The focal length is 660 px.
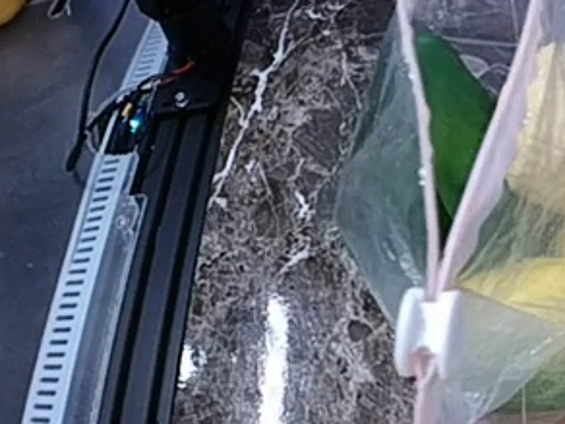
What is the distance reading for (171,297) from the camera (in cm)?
50.5

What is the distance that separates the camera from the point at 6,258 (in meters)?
0.578

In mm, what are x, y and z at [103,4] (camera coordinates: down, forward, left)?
(-261, 815, 238)

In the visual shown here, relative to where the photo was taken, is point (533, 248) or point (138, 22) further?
point (138, 22)

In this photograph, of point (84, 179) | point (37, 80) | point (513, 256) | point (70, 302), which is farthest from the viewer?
point (37, 80)

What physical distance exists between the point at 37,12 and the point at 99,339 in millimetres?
551

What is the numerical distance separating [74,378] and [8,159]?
0.289m

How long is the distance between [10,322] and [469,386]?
440mm

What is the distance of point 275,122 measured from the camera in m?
0.585

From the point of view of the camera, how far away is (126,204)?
0.572 m

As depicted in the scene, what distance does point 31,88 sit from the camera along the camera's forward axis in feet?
2.421

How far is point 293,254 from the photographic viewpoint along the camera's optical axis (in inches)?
19.45

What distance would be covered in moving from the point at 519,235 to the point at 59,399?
0.388m

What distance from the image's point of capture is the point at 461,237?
17.9 centimetres

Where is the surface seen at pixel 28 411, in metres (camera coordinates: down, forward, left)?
(0.153, 0.472, 0.198)

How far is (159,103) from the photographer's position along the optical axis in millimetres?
642

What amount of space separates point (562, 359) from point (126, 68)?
1.962ft

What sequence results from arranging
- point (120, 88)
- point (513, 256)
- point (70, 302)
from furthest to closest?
point (120, 88)
point (70, 302)
point (513, 256)

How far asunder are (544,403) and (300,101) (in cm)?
41.9

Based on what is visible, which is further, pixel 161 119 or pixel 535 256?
pixel 161 119

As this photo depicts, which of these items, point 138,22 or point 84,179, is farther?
point 138,22

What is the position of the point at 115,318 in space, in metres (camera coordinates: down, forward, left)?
(0.083, 0.503, 0.131)

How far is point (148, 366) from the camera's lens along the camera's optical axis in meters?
0.469
